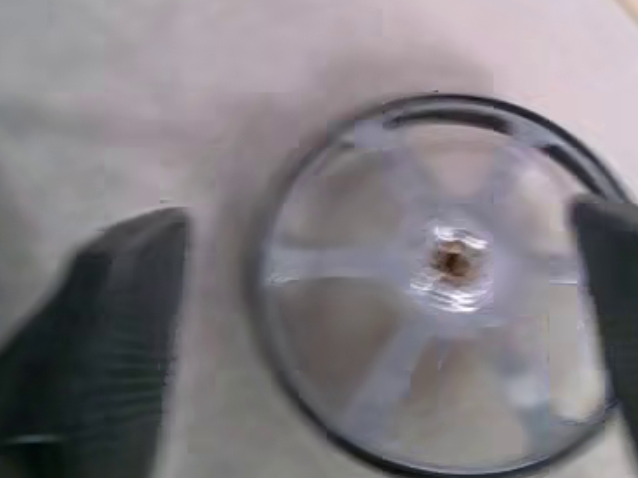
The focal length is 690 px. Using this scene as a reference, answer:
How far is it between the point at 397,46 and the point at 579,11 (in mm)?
70

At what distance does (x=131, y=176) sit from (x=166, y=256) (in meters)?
0.071

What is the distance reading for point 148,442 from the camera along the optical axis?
8.1 cm

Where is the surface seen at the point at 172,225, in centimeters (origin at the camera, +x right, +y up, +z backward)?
(-2.1, 0.2, -9.8)

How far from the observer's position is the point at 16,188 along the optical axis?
0.499 feet

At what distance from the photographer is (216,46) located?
6.96 inches

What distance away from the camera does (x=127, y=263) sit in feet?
0.255

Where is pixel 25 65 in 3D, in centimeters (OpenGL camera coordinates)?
(-7.1, 4.2, -16.2)

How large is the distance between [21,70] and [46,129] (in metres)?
0.017

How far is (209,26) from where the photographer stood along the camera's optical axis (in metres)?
0.179

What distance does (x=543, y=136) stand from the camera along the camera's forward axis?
0.167 metres

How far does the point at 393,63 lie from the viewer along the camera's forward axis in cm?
18.6

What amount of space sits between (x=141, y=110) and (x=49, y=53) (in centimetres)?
2.7

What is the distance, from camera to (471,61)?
0.194 metres
